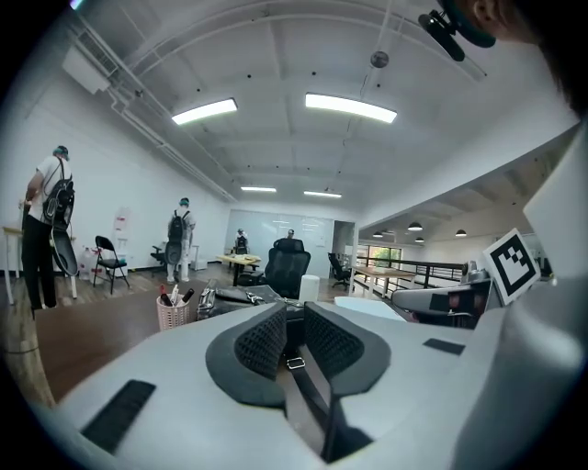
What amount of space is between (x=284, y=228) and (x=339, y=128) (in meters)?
3.857

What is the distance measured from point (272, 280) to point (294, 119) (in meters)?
3.268

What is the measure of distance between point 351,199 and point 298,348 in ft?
19.751

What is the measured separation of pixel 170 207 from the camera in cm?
282.6

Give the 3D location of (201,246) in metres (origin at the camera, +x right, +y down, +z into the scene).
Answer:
(-3.117, 0.405, 4.107)

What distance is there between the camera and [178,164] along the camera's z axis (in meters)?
2.862

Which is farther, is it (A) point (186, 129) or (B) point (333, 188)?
(B) point (333, 188)

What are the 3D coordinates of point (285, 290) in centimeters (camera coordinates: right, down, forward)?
(-12.5, 69.7, 164.3)

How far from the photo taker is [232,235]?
17.959 ft

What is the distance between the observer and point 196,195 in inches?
147.42

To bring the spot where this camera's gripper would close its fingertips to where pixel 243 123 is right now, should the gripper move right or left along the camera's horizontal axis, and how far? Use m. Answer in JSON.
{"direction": "left", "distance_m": 1.242}

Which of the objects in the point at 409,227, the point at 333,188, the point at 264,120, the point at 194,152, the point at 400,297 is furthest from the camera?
the point at 333,188

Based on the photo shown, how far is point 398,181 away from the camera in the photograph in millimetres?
2980

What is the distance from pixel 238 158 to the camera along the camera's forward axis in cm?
419.7

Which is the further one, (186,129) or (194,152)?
(194,152)

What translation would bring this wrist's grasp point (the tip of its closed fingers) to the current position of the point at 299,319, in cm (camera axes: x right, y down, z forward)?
(0.1, 15.1, 19.0)

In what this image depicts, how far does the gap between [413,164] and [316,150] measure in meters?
2.511

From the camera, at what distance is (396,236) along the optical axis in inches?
257.28

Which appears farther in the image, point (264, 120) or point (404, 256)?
point (404, 256)

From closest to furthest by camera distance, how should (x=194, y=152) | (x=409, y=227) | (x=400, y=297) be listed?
(x=400, y=297)
(x=194, y=152)
(x=409, y=227)

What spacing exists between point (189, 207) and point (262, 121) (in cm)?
312.9

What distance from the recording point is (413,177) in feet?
7.822

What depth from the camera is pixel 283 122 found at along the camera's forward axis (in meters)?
2.681

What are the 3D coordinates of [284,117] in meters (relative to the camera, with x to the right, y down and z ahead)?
(-0.244, -2.582, 2.539)

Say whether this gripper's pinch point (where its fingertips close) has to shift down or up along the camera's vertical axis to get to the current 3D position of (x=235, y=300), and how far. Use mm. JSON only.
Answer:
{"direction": "down", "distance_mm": 103}

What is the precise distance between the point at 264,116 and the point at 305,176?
8.358 ft

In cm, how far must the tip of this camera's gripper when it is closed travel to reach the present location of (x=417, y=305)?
14.6
